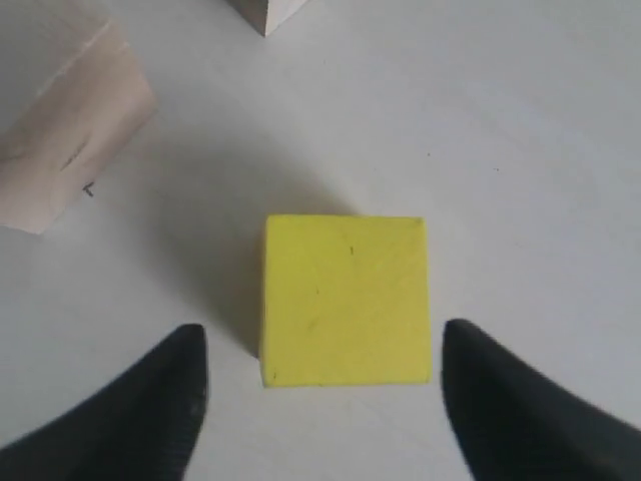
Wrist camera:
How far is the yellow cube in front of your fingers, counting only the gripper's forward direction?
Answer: 50 millimeters
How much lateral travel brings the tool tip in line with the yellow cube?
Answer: 8 millimeters right
